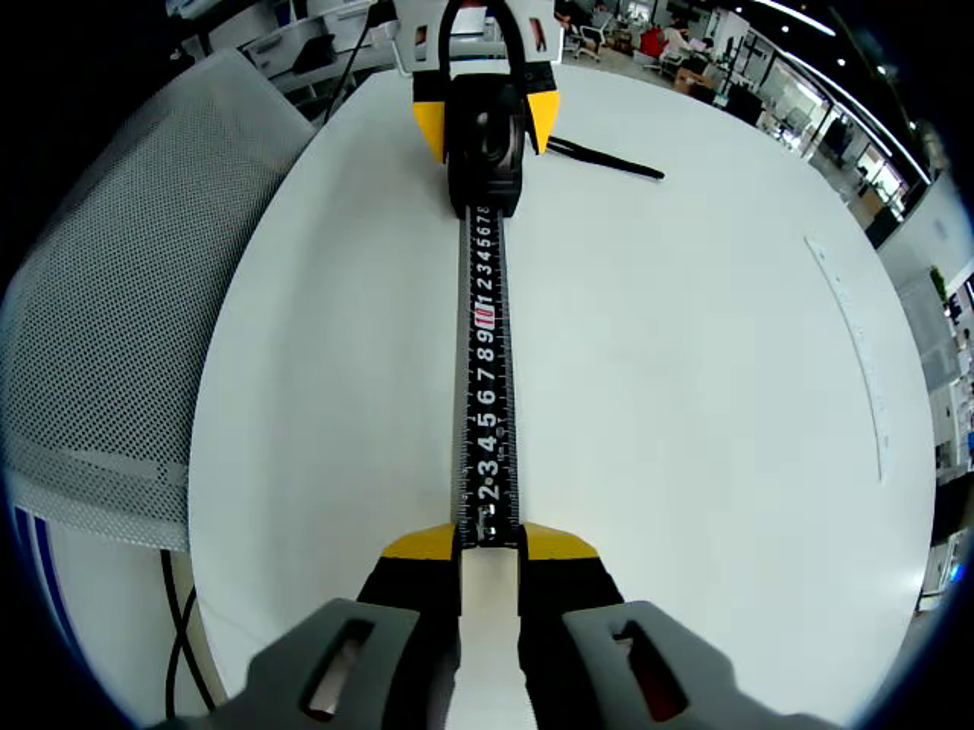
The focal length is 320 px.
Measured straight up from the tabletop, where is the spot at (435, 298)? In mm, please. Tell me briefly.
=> It's 0 millimeters up.
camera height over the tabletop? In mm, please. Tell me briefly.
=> The camera is at 138 millimeters.
